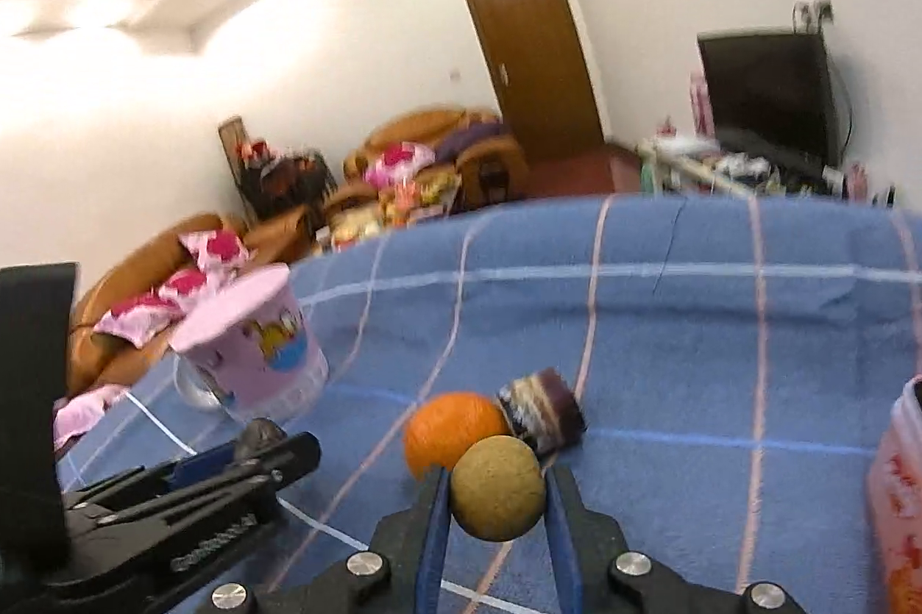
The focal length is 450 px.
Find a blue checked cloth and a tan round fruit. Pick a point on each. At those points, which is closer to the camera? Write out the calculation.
Blue checked cloth: pixel (743, 347), depth ~ 19.4 cm
Tan round fruit: pixel (497, 486), depth ~ 10.9 cm
Depths: 10.9 < 19.4
Closer to the camera: tan round fruit
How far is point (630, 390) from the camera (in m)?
0.212
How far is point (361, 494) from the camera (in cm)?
20.7
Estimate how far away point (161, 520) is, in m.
0.098
